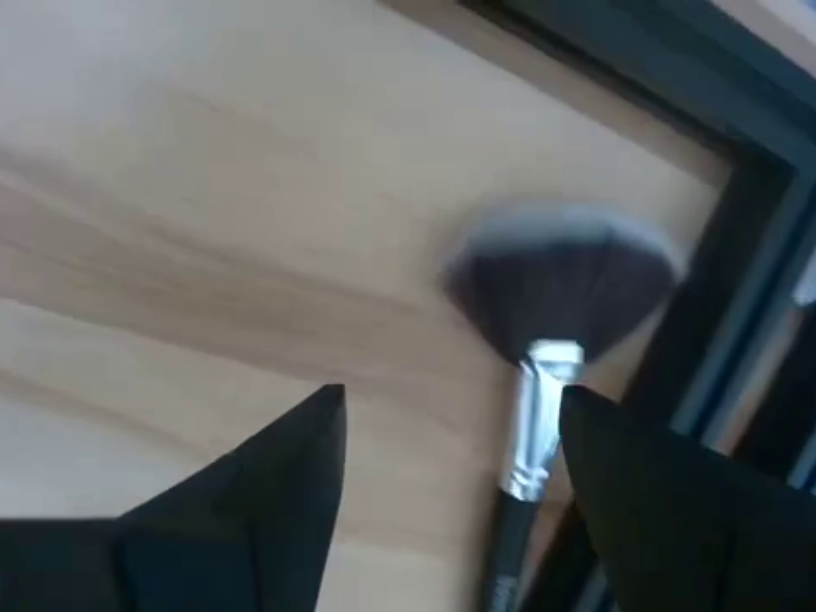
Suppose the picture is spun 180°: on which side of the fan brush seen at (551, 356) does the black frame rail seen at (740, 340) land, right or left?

left

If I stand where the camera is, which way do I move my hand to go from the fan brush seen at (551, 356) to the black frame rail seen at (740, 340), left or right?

right

